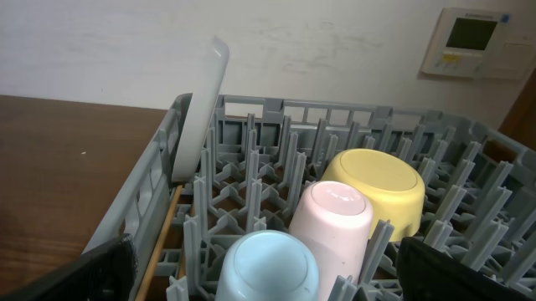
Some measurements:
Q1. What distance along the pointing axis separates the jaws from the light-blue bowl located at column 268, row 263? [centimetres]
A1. Close to 4.6 centimetres.

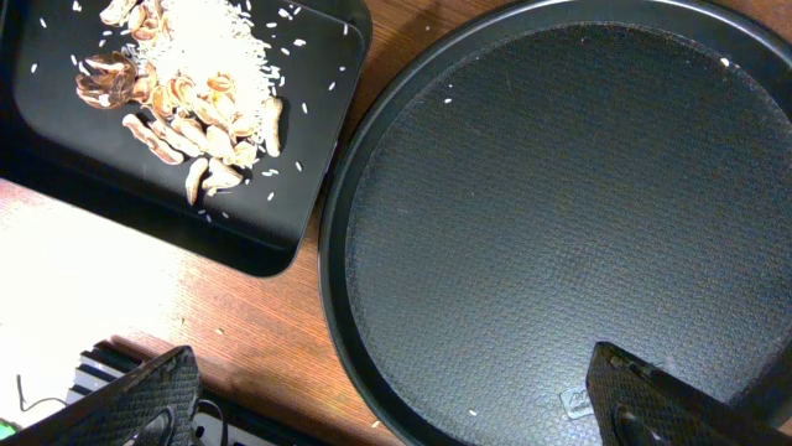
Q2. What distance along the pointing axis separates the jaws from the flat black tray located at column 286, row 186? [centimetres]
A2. Close to 20.7 centimetres.

